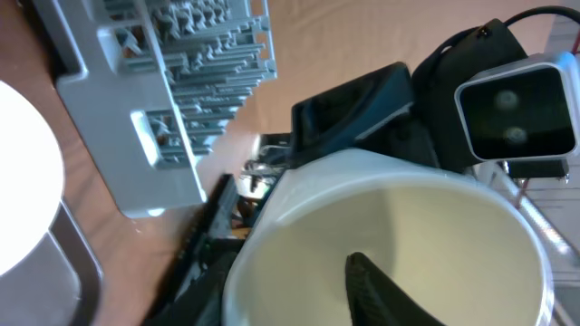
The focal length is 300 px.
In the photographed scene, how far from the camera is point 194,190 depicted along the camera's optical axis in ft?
1.00

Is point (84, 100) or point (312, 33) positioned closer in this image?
point (84, 100)

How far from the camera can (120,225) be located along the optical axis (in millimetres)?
327

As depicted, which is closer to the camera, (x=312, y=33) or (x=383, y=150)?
(x=383, y=150)

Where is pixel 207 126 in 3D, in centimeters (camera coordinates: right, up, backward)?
(-12.1, 5.3, -42.3)

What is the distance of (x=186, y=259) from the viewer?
17.76 inches

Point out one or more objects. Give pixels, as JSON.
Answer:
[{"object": "cup", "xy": [390, 236]}]

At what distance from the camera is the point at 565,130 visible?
0.412 ft

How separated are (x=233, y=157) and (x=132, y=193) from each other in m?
0.39

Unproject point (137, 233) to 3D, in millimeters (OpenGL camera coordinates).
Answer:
(-188, -85, -355)

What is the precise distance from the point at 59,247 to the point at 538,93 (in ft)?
1.14

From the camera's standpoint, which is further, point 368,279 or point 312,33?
point 312,33

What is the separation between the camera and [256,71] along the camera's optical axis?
68.1 centimetres

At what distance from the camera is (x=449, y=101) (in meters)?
0.15

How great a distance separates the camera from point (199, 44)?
494 millimetres

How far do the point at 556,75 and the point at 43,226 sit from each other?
0.958 feet

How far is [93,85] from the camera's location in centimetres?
25.4

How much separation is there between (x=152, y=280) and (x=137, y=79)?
26.5 cm
